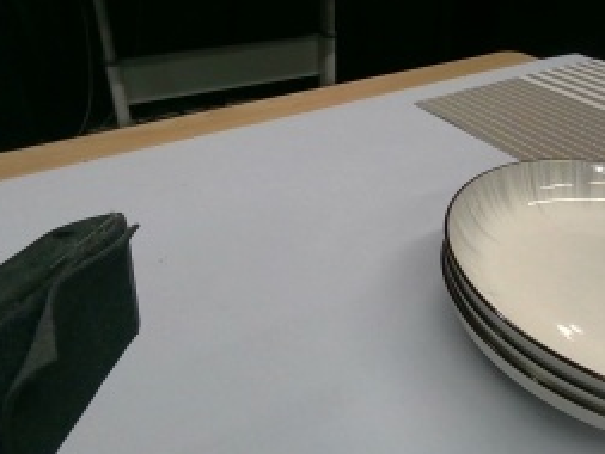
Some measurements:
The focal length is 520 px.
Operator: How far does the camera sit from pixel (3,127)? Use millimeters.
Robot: 1503 millimeters.
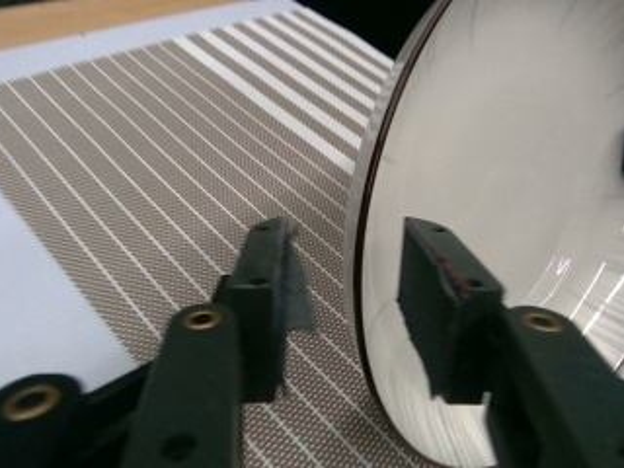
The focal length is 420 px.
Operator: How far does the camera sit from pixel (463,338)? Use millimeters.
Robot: 74 millimeters.
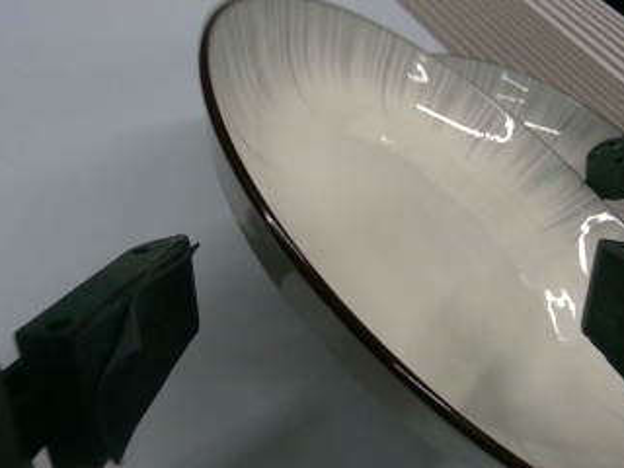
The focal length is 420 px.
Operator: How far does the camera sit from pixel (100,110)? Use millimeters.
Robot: 195 millimeters.
